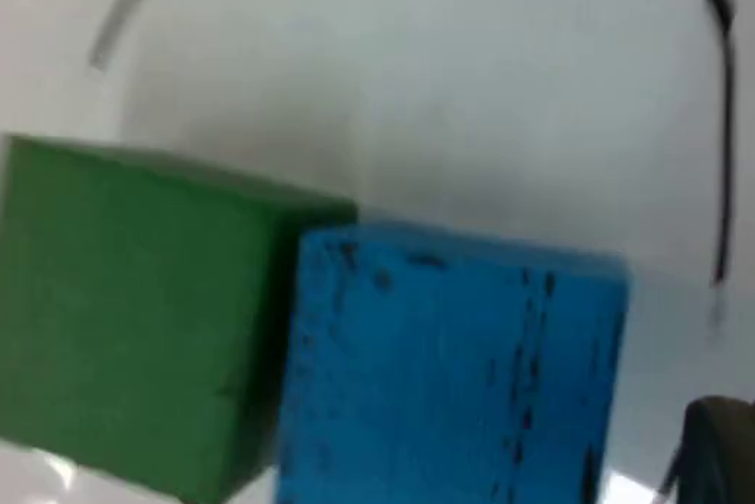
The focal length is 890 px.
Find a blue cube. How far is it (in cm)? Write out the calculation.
Location: (454, 362)
Edge pixels: (286, 379), (607, 417)
Size in pixels = √((607 - 286)² + (417 - 379)²) = 323 px
Physical size ≈ 5.1 cm
Distance = focal length × physical size / size in pixels = 890 × 5.1 / 323 = 14.1 cm
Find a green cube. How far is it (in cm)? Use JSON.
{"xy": [135, 320], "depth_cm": 15.1}
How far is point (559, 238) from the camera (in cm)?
18.6
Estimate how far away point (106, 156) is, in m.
0.155
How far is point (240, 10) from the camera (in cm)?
19.9
